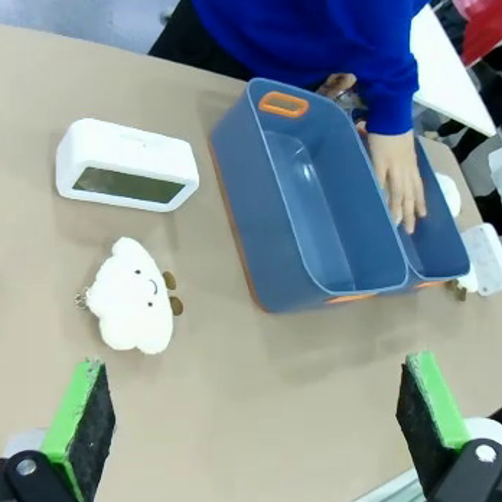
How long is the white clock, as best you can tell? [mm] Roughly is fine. 141
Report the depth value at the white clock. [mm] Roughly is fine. 457
